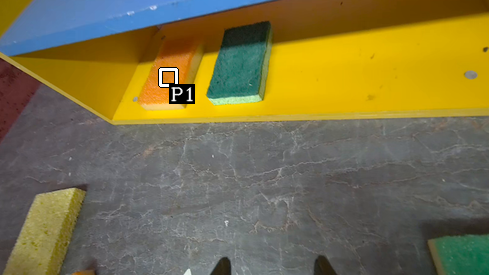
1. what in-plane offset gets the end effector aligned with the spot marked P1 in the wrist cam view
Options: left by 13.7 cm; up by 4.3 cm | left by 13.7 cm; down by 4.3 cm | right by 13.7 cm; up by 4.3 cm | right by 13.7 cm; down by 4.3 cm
left by 13.7 cm; up by 4.3 cm
